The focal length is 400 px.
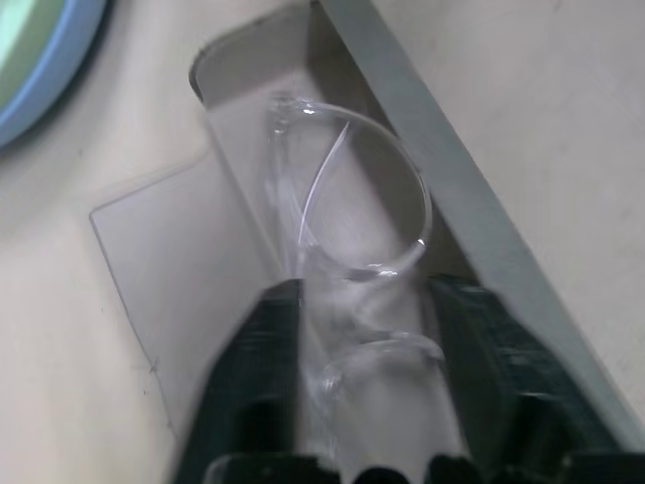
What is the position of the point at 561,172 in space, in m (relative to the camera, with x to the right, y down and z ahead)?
(0.068, -0.020, 0.112)

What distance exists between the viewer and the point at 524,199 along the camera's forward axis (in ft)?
0.37

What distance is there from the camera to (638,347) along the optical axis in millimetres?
98

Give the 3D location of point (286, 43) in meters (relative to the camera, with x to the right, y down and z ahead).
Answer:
(-0.012, -0.069, 0.135)

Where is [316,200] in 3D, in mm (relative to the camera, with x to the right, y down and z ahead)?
(-2, -15, 132)

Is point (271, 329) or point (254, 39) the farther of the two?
point (254, 39)

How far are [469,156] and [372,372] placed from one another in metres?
0.07

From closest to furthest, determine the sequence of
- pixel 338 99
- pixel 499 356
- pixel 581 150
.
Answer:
pixel 499 356 → pixel 581 150 → pixel 338 99

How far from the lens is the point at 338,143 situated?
0.436 ft

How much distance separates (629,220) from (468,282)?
0.05 metres

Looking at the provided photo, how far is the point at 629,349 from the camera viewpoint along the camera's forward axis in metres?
0.10

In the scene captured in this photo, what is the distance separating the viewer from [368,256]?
0.411ft

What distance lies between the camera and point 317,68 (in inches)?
5.41

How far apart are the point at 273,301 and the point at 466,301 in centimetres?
4.1

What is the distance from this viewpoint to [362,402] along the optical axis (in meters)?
0.12

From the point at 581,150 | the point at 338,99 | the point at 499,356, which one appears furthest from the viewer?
the point at 338,99

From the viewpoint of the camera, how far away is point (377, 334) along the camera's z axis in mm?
120

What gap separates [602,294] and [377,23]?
0.10 meters

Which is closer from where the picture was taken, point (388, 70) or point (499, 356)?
point (499, 356)

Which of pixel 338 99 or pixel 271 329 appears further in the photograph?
pixel 338 99

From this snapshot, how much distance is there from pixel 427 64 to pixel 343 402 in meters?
0.11

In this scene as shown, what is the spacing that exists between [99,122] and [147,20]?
4.6 cm

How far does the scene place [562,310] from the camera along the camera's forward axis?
98 millimetres
